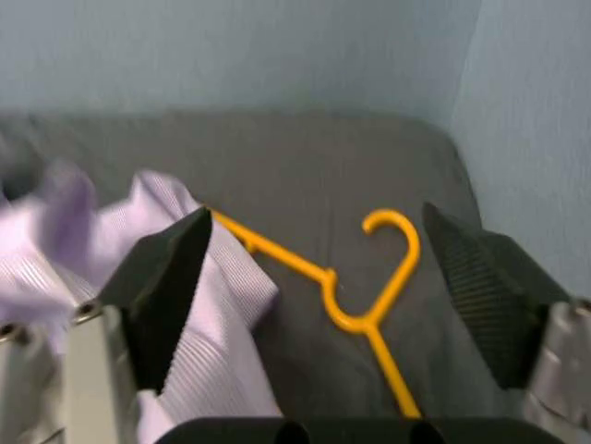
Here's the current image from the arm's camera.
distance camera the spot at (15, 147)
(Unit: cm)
47.2 centimeters

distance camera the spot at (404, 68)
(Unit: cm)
40.3 centimeters

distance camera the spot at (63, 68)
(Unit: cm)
47.1 centimeters

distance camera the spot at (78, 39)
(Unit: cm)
43.9 centimeters

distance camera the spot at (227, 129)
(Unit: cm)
45.8 centimeters

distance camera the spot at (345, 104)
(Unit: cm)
44.5 centimeters

